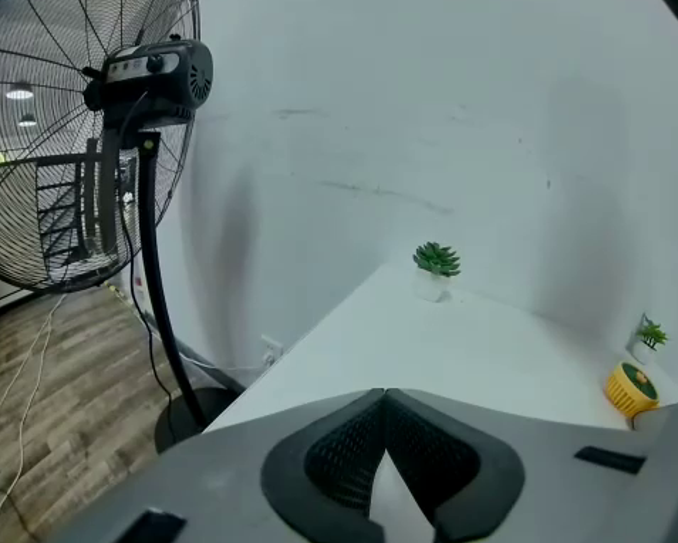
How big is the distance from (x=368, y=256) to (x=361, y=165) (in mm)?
182

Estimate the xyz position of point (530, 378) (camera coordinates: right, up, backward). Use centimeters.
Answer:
(19.8, -11.3, -15.4)

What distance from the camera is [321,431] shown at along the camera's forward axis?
67 mm

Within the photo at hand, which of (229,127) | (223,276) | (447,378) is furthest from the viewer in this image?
(223,276)

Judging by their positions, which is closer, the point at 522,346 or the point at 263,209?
the point at 522,346

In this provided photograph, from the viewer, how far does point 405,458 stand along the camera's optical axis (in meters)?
0.075

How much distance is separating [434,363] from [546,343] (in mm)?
228

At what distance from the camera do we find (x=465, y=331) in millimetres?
229

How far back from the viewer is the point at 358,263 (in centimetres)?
45.0

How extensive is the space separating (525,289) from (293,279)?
0.512 m

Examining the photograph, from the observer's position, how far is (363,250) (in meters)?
0.440

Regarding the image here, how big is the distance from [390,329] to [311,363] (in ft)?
0.312

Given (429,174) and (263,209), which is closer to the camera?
(429,174)

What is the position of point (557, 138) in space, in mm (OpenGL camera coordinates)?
(373, 253, -231)

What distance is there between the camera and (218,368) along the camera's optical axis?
83.1 cm

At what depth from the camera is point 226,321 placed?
2.300 feet

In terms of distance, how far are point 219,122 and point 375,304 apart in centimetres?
66.3

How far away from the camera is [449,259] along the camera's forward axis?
0.275m

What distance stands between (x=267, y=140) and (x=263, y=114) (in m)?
0.072

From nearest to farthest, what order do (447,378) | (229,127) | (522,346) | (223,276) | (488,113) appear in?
(447,378)
(522,346)
(488,113)
(229,127)
(223,276)

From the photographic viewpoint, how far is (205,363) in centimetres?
86.8

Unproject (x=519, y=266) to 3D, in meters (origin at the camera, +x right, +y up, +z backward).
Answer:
(0.331, 0.015, -0.313)

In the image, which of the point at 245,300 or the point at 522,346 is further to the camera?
the point at 245,300
